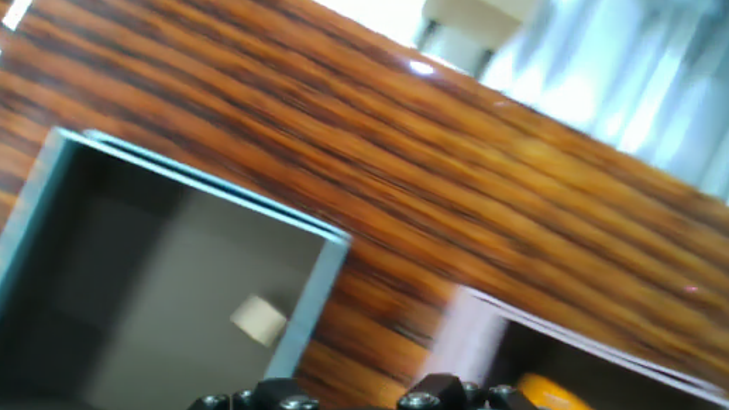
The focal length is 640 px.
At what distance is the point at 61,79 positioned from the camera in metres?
0.384

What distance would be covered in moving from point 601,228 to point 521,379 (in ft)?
0.344

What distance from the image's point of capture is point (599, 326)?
39.1 centimetres

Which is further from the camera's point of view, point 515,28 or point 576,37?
point 576,37

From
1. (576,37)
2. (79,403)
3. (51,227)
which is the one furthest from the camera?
(576,37)

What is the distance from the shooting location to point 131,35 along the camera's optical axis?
387 millimetres

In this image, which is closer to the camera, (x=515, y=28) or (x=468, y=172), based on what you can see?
(x=515, y=28)

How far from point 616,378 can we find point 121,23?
0.367 metres

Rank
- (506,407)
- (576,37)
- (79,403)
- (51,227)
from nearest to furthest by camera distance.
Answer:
(506,407)
(51,227)
(79,403)
(576,37)

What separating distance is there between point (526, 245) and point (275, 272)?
0.506ft

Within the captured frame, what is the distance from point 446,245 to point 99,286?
20.8 centimetres

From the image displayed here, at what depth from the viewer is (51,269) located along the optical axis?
36.8 centimetres

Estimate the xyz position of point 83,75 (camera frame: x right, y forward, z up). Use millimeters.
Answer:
(-168, 385, 78)

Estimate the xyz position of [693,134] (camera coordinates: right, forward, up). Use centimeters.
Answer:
(20.5, 39.9, 4.4)

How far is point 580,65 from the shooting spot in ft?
1.305

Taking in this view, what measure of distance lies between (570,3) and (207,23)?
0.224 metres

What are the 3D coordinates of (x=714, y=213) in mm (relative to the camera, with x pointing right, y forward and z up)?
(217, 395, -5)

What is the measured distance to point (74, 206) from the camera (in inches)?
14.32

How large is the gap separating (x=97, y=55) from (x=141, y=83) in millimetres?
31

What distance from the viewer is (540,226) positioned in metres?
0.392

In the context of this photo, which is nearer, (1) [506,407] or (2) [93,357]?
(1) [506,407]

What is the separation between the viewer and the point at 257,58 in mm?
389

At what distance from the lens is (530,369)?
1.260 feet
